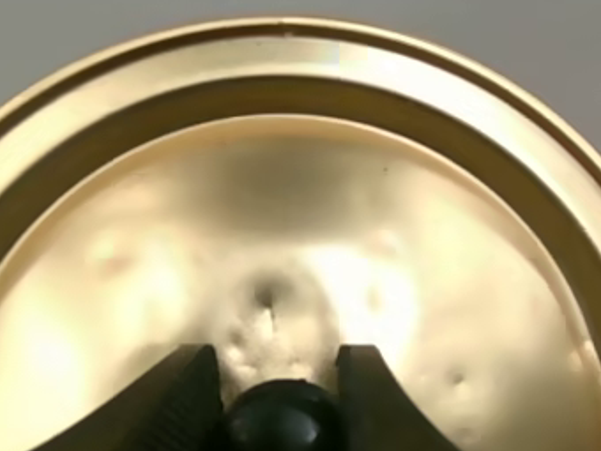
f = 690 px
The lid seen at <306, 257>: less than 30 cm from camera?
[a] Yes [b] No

a

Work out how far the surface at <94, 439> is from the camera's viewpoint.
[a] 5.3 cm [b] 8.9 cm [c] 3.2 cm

b

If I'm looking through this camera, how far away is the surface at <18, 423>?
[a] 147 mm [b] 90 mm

a

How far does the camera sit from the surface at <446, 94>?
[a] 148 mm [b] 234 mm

a

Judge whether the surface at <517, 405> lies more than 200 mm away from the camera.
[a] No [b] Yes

a

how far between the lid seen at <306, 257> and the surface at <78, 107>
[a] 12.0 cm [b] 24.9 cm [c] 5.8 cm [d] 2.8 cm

c

